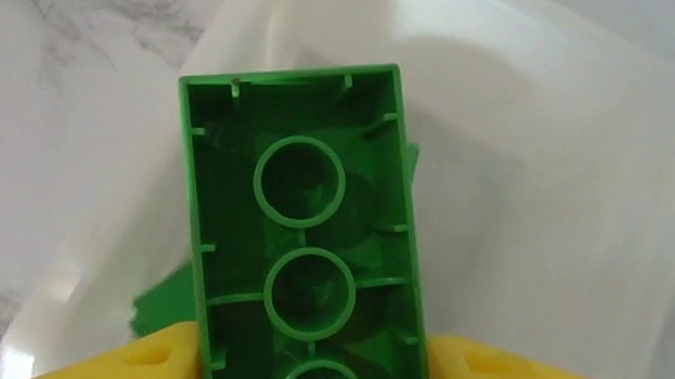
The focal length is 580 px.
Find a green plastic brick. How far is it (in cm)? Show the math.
Location: (296, 153)
Endpoints: (198, 309), (417, 292)
Size in the image = √((417 - 198)² + (309 - 292)²) = 220 px
Physical size ≈ 3.2 cm
Distance from the camera = focal length × physical size / size in the image = 580 × 3.2 / 220 = 8.4 cm
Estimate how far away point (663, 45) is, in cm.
25.0
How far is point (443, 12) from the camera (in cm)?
16.5
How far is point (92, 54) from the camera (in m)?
0.22
